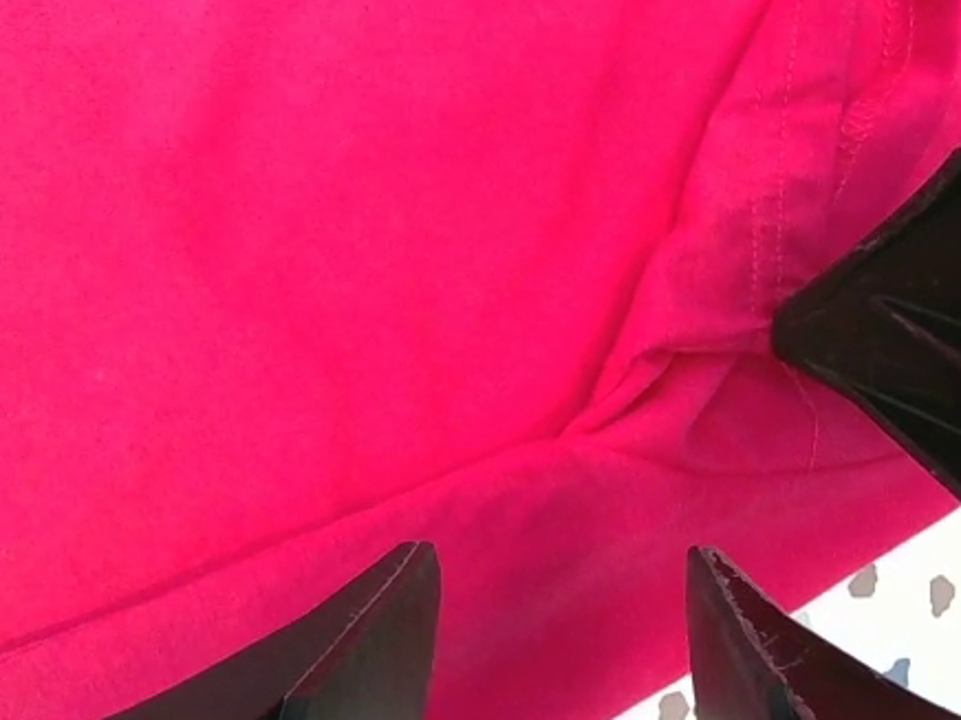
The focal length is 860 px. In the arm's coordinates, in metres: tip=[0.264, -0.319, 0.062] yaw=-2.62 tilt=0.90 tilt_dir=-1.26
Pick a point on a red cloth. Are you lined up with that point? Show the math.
Red cloth: at (336, 227)
Spot straight below the gripper: (517, 539)
Gap right in the picture ≈ -0.040 m
Gap up in the picture ≈ 0.068 m
Picture right, in the arm's axes = (cos(yaw), sin(yaw)) = (cos(-2.62), sin(-2.62)) = (-0.867, -0.498)
Picture up, in the arm's axes = (-sin(yaw), cos(yaw)) = (0.498, -0.867)
Move = gap right × picture right + gap up × picture up = -0.040 × (-0.867, -0.498) + 0.068 × (0.498, -0.867) = (0.069, -0.039) m
Target = tip + move = (0.264, -0.319) + (0.069, -0.039) = (0.333, -0.358) m
Distance to move = √(0.069² + (-0.039)²) = 0.079 m
Lined up (within 0.02 m)? 0.079 ≥ 0.02, so no
